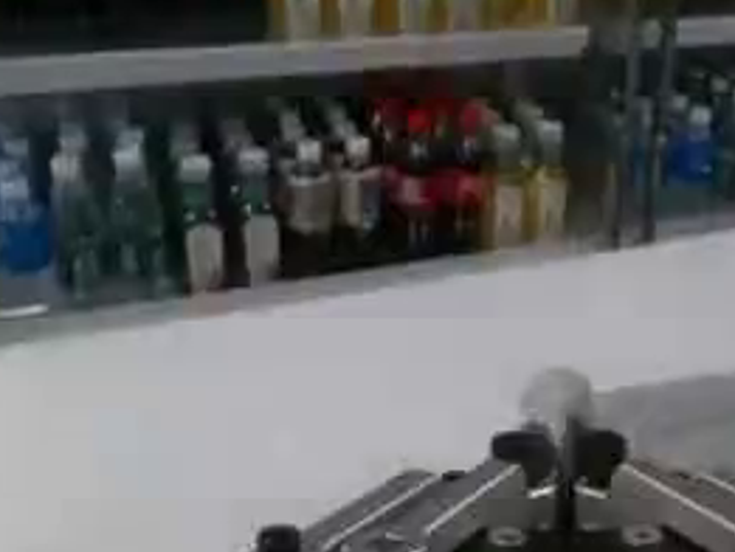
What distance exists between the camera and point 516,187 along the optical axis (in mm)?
1343

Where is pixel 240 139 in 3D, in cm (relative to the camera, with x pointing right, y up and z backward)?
(-16.5, 18.6, -128.9)

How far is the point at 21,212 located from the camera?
1.171 m

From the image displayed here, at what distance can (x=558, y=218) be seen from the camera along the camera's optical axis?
54.42 inches

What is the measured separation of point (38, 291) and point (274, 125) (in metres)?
0.378

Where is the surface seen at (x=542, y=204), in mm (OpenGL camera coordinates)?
(264, 107, -1365)

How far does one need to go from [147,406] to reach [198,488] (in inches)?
2.34

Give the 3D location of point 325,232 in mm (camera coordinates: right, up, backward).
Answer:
(-52, 61, -1293)

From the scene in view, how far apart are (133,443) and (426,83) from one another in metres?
1.077

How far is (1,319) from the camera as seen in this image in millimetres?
1222

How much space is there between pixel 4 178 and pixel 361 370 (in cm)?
88.0

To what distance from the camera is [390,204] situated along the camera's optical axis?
1320 mm

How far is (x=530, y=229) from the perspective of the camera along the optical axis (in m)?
1.383

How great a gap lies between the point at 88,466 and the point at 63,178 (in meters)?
0.841

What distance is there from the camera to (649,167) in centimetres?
129.2

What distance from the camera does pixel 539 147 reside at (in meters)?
1.341

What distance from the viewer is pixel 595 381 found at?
16.50 inches

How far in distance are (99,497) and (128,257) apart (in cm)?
89.9

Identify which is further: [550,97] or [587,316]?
[550,97]
